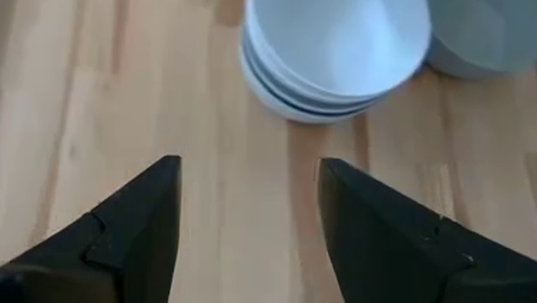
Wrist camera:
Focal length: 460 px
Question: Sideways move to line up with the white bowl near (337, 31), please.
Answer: 3.6 inches right

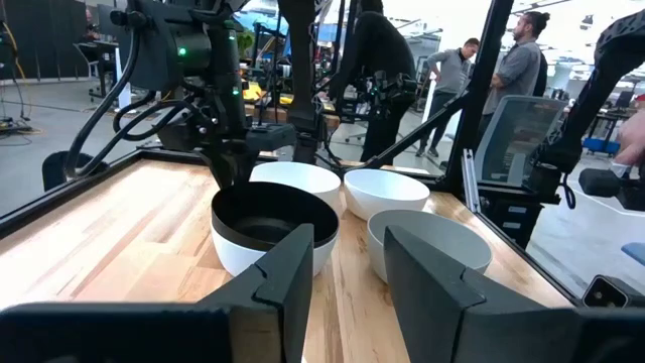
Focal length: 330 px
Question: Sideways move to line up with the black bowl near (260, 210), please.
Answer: 3.7 inches left

